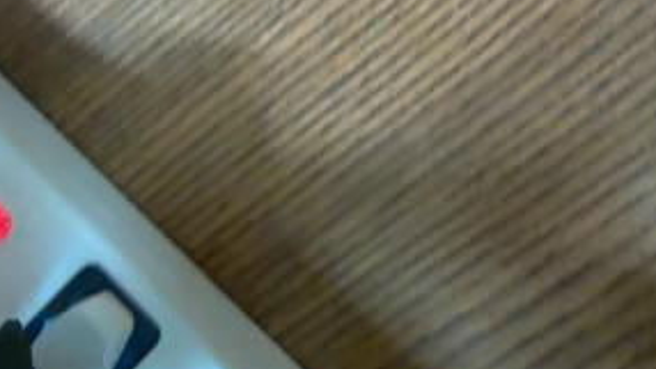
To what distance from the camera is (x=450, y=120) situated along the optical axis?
0.370 feet

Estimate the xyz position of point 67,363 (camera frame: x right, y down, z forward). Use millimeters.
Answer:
(-35, 24, 107)

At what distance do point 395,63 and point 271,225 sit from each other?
33 mm

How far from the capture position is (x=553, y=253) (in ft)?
0.359

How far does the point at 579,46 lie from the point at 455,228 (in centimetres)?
3.3

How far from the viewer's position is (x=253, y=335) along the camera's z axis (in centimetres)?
11.8

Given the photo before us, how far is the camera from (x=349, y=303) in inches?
4.68

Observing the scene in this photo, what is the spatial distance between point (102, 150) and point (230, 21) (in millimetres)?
31

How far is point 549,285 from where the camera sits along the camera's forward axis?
0.110 meters

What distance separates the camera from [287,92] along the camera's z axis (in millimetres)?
120

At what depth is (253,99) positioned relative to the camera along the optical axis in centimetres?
12.2

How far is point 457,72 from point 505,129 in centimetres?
1.1

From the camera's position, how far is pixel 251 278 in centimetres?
12.3

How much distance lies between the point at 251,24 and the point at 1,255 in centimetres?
5.0

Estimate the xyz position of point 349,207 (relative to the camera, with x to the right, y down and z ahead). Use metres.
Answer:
(0.004, 0.003, 0.118)

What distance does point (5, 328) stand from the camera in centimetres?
9.8

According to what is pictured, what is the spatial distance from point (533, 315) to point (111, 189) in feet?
0.233

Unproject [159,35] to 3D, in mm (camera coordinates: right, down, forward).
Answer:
(-28, -25, 126)
